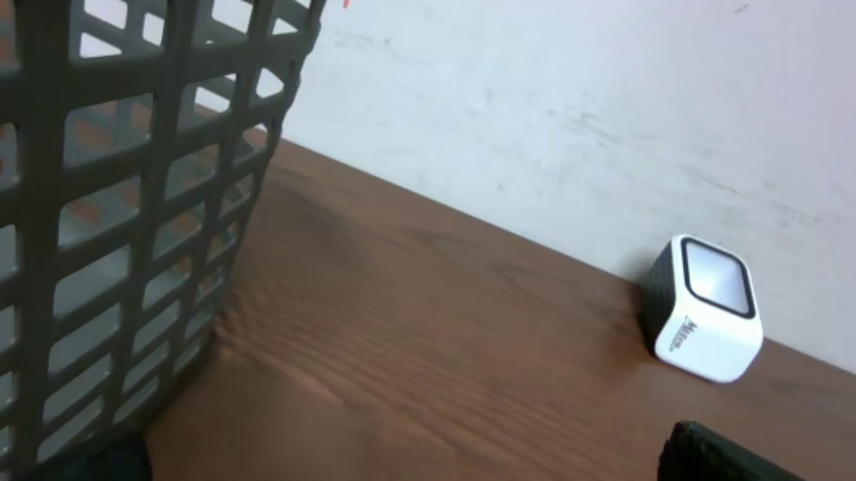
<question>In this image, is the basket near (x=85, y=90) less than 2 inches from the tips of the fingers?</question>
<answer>no</answer>
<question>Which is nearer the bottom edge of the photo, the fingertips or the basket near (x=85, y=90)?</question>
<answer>the fingertips</answer>
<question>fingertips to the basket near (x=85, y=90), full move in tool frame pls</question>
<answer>2.5 inches to the left / 2.3 inches up / 1.6 inches forward</answer>
